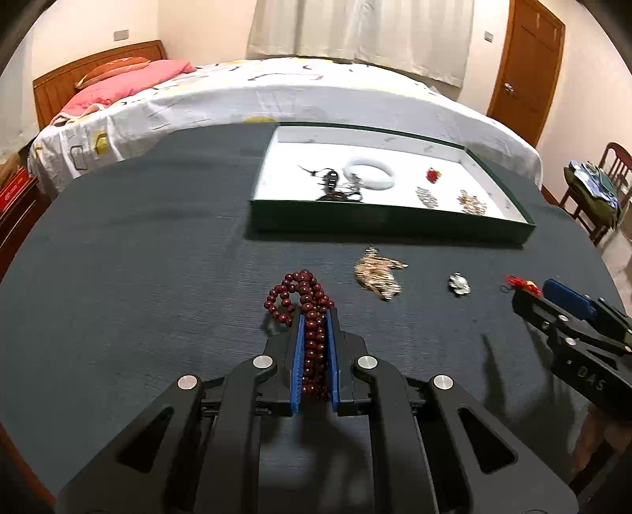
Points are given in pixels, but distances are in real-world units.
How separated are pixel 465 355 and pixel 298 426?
126 millimetres

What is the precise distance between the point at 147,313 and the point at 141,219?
0.404ft

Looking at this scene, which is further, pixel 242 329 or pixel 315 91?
pixel 315 91

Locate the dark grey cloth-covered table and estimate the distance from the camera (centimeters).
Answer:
(138, 276), 16.6 centimeters

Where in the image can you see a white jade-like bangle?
(369, 174)

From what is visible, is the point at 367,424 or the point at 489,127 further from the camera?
the point at 489,127

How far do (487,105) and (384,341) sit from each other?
241.6 centimetres

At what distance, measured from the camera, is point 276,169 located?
0.934 ft

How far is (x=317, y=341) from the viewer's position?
105mm

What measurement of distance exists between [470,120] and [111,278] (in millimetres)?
724

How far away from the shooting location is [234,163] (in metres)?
0.289

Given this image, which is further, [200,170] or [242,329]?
[200,170]

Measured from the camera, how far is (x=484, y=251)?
21.8cm

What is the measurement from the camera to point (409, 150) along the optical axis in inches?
13.85

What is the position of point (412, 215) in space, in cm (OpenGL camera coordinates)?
(8.3, 3.4, -19.7)

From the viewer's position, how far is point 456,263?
0.665 feet

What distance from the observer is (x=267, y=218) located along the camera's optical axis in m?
0.196

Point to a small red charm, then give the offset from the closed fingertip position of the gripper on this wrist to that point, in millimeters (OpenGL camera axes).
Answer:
(433, 174), offset (161, 145, -163)

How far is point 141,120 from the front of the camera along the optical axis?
46.3cm

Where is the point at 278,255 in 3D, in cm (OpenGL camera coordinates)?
(-3.0, 0.0, -19.4)
